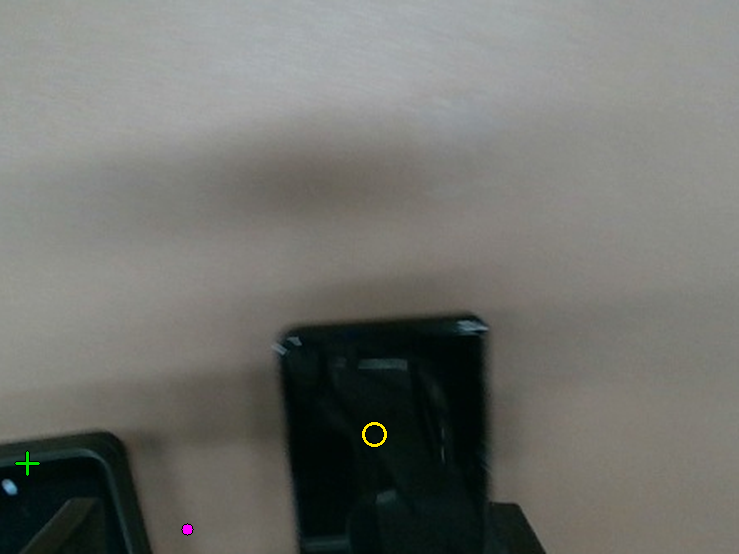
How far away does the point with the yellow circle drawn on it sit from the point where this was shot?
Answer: 22.4 centimeters
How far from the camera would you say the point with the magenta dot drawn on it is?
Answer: 24.4 centimeters
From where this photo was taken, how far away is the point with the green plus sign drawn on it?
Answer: 21.6 centimeters
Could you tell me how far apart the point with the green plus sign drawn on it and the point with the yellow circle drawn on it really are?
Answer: 12.0 centimeters
